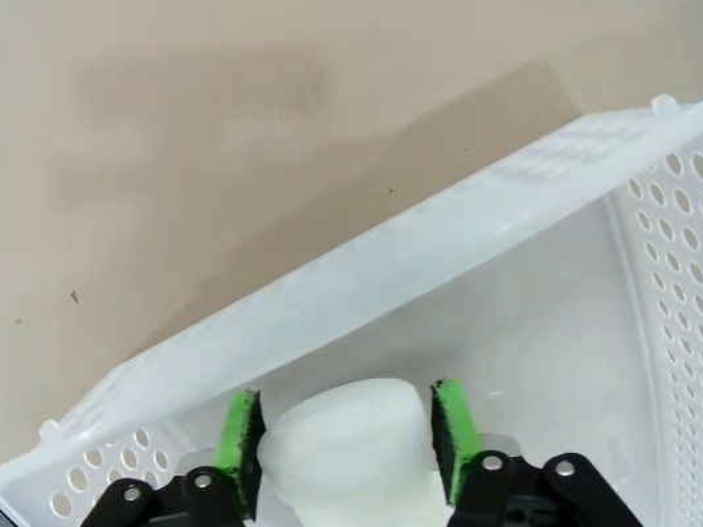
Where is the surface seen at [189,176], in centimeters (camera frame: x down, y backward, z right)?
(-2.7, -13.9, -4.9)

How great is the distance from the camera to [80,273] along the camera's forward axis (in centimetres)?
14.7

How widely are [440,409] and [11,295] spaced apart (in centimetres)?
15.7

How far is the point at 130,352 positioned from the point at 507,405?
0.461 ft

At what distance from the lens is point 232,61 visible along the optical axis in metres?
0.129

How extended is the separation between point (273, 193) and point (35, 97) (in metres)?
0.088

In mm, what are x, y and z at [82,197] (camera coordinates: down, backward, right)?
(-22, -139, -87)

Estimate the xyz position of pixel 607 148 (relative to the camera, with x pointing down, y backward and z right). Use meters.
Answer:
(-0.021, -0.078, 0.047)

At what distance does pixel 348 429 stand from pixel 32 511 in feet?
0.306

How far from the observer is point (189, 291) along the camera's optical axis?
151 mm

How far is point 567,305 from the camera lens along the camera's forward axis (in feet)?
0.515

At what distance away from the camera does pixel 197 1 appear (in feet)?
0.401

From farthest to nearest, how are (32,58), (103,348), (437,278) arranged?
(103,348), (32,58), (437,278)

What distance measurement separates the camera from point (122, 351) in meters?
0.157

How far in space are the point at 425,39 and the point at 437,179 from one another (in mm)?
43

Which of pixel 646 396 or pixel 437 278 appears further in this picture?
pixel 646 396

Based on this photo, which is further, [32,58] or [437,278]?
[32,58]

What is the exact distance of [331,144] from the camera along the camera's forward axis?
0.138 m

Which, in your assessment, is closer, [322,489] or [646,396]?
[322,489]

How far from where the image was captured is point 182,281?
0.150 metres

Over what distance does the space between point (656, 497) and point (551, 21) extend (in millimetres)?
233

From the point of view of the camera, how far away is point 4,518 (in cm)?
127.9

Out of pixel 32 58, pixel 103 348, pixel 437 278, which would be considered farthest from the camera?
pixel 103 348
